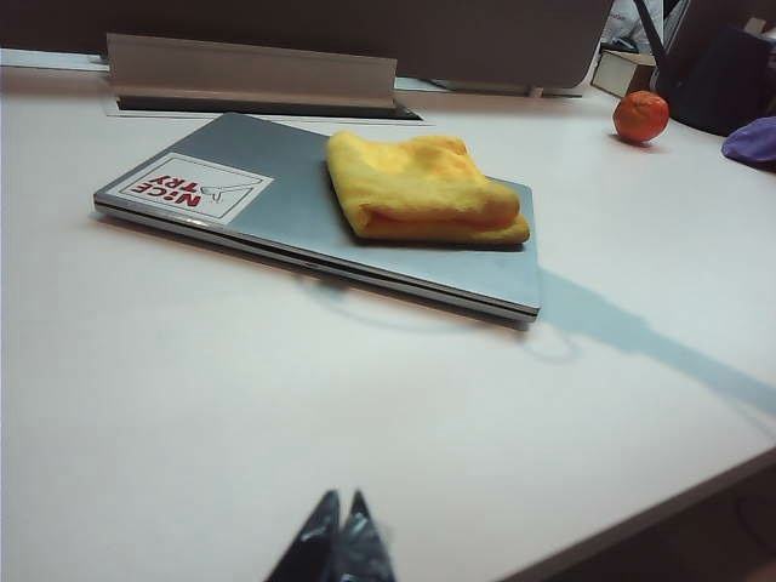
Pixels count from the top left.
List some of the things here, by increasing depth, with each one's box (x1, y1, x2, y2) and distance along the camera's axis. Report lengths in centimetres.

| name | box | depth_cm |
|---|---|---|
| yellow cloth | [327, 131, 530, 244] | 44.0 |
| gray laptop | [95, 113, 540, 321] | 44.7 |
| orange fruit | [612, 91, 669, 142] | 82.8 |
| computer monitor | [0, 0, 612, 87] | 90.8 |
| cardboard box | [592, 50, 655, 97] | 114.9 |

